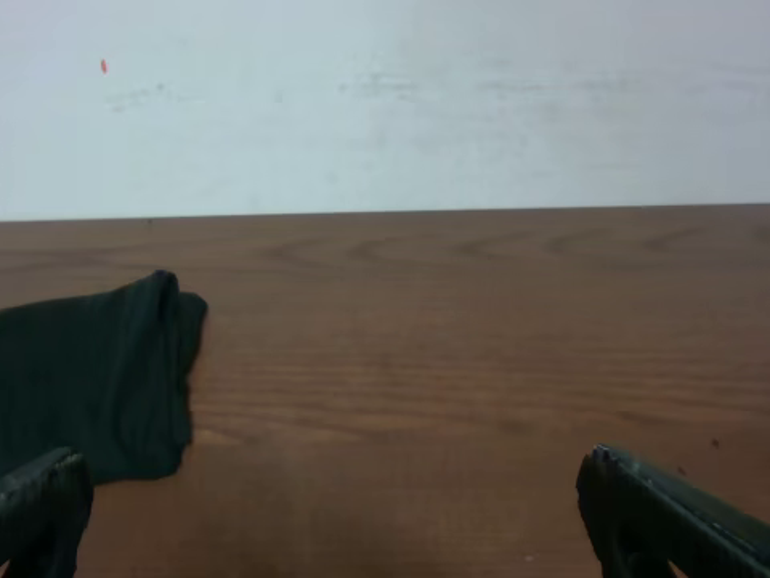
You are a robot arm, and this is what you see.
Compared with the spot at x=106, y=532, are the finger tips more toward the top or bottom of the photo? top
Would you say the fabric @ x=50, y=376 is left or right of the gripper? left
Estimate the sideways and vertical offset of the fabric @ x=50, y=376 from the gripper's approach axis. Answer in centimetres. 18.3 cm to the left; 12.2 cm down
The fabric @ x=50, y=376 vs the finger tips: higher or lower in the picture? higher
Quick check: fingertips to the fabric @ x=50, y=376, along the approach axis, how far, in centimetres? 20.1 cm
